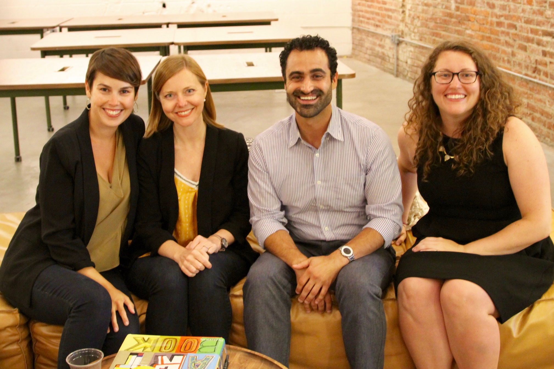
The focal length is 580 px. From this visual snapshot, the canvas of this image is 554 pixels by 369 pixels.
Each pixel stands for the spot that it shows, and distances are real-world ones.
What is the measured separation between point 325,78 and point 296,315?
82 centimetres

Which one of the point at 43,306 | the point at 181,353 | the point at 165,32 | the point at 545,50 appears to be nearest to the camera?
the point at 181,353

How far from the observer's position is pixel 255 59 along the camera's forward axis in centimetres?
425

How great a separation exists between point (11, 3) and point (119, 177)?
7.48 metres

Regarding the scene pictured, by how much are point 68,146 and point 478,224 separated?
55.0 inches

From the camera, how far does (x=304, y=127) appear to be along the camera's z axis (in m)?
2.07

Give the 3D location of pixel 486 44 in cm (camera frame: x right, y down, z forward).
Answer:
(192, -128, 532)

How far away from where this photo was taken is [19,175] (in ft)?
14.0

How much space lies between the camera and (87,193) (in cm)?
192

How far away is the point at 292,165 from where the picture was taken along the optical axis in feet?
6.82

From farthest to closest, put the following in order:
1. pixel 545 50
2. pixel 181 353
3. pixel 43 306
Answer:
pixel 545 50
pixel 43 306
pixel 181 353

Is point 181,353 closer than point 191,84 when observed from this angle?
Yes

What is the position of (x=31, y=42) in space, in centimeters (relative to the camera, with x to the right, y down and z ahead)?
(-348, -202, 823)

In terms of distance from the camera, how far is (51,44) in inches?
189

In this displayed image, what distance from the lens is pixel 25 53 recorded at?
825cm

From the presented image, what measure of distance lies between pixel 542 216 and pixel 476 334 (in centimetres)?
44

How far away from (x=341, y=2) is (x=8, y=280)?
7941 millimetres

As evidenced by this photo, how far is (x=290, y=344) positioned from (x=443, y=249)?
60 cm

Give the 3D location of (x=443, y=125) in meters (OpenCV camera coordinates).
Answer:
(0.59, -0.21, 2.04)

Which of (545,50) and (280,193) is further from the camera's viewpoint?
(545,50)

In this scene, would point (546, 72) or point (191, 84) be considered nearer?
point (191, 84)

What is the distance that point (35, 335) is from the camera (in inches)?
75.5

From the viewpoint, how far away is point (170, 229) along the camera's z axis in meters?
2.12
